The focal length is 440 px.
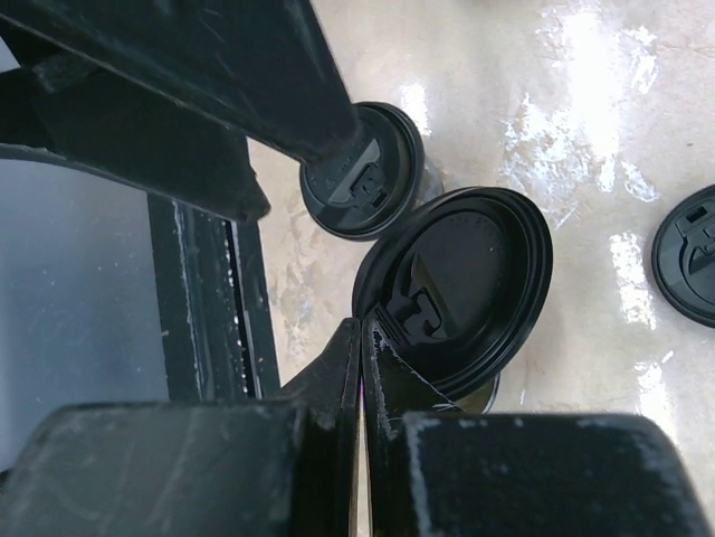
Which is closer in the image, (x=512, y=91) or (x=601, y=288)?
(x=601, y=288)

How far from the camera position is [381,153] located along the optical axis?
0.271 m

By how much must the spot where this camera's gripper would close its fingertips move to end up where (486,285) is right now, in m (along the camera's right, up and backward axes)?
(0.046, 0.014, -0.013)

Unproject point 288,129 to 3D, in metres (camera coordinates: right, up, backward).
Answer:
(-0.014, 0.026, -0.080)

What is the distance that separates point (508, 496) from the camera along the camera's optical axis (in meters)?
0.030

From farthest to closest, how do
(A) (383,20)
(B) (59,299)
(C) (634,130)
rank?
(B) (59,299) > (A) (383,20) > (C) (634,130)

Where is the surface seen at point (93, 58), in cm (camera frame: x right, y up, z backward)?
(-4.5, 3.6, -7.2)

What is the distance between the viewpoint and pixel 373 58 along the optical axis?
0.389 meters

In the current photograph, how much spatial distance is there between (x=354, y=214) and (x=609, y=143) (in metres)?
0.189

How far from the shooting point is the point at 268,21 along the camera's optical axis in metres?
0.076

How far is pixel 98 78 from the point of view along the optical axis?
146 mm

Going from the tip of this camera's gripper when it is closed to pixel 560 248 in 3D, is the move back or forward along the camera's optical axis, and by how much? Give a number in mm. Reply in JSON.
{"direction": "forward", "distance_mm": 171}

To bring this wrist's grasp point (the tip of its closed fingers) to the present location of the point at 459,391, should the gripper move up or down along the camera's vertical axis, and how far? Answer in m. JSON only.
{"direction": "down", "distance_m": 0.028}

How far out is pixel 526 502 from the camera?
0.097 feet

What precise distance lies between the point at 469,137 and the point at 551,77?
7.1 cm

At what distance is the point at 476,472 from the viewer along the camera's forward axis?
3.1cm

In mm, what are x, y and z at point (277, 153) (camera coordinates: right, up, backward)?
(-88, 120, -436)

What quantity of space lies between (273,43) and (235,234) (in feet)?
1.322

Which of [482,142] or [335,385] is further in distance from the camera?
[482,142]

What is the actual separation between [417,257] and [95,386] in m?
0.557

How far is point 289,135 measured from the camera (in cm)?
8.0

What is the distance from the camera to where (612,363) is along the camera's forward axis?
0.305 m

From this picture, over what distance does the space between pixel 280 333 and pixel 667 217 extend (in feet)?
1.088

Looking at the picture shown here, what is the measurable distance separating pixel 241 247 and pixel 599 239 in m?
0.329

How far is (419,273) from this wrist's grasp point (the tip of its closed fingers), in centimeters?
2.8

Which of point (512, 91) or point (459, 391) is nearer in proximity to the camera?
point (459, 391)

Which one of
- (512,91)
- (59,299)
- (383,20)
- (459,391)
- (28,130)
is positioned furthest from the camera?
(59,299)
